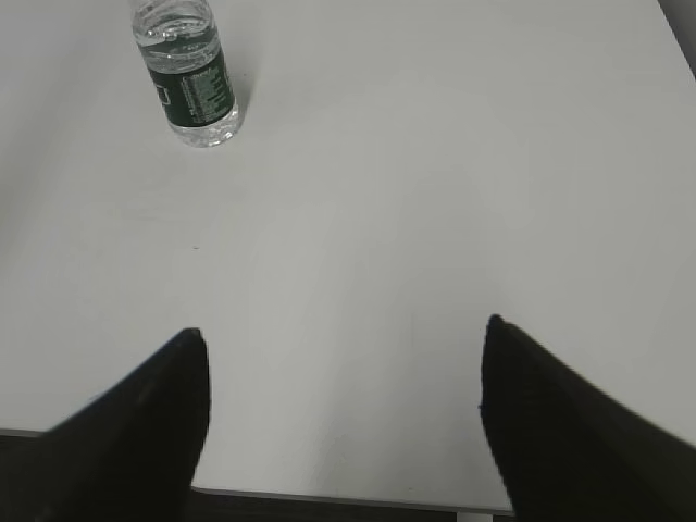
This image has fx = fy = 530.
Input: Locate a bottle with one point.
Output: [188, 75]
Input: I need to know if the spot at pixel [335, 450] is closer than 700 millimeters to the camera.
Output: Yes.
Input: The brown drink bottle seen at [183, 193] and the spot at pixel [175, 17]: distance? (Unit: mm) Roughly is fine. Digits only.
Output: Not in this picture.
